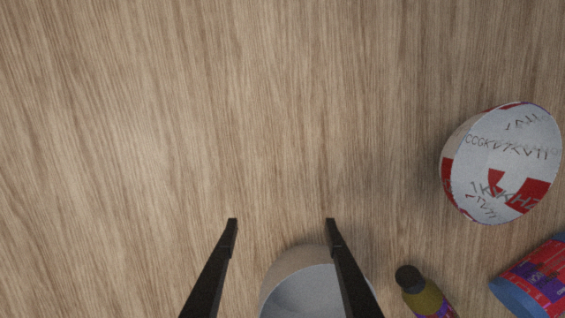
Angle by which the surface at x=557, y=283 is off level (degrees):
49
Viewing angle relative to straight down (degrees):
15
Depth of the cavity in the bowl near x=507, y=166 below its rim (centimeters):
4.6
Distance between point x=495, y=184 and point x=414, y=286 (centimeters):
15.4
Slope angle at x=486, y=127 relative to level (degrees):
43
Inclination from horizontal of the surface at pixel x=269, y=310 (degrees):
68
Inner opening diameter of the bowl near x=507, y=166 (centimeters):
12.4
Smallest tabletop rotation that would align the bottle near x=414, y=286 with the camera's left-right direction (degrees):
52
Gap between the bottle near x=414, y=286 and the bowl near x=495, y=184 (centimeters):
8.4
